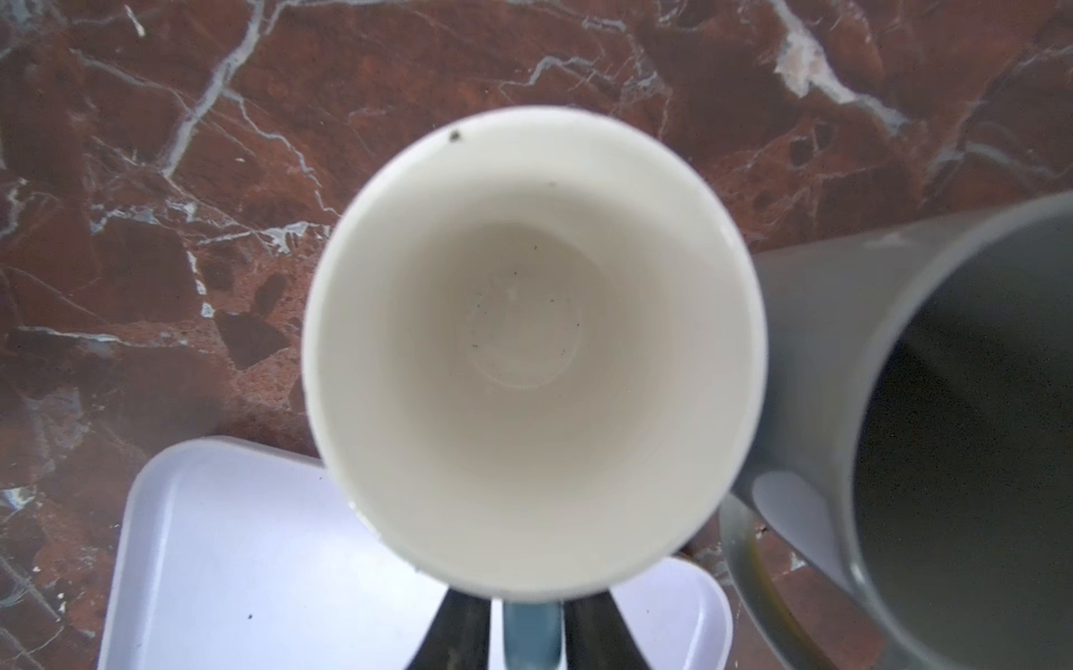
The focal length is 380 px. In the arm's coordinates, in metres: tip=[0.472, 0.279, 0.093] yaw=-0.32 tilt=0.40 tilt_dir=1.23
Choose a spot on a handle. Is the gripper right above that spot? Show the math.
Handle: at (780, 629)
Where the gripper would land: (518, 553)
Error right in the picture ≈ 0.083 m
Error up in the picture ≈ -0.037 m
Picture right, in the arm's axes = (cos(yaw), sin(yaw)) = (cos(-0.32), sin(-0.32)) = (0.949, -0.315)
Picture up, in the arm's axes = (-sin(yaw), cos(yaw)) = (0.315, 0.949)
Move = error right × picture right + error up × picture up = 0.083 × (0.949, -0.315) + (-0.037) × (0.315, 0.949) = (0.067, -0.061) m
Target = tip + move = (0.472, 0.279) + (0.067, -0.061) = (0.539, 0.218) m
Distance to move = √(0.067² + (-0.061)²) = 0.091 m
Lined up (within 0.02 m)? 0.091 ≥ 0.02, so no
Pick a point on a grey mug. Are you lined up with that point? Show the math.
Grey mug: at (888, 347)
Where the gripper would land: (518, 553)
Error right in the picture ≈ 0.058 m
Error up in the picture ≈ 0.052 m
Picture right, in the arm's axes = (cos(yaw), sin(yaw)) = (cos(-0.32), sin(-0.32)) = (0.949, -0.315)
Picture up, in the arm's axes = (-sin(yaw), cos(yaw)) = (0.315, 0.949)
Move = error right × picture right + error up × picture up = 0.058 × (0.949, -0.315) + 0.052 × (0.315, 0.949) = (0.071, 0.031) m
Target = tip + move = (0.472, 0.279) + (0.071, 0.031) = (0.543, 0.310) m
Distance to move = √(0.071² + 0.031²) = 0.077 m
Lined up (within 0.02 m)? 0.077 ≥ 0.02, so no
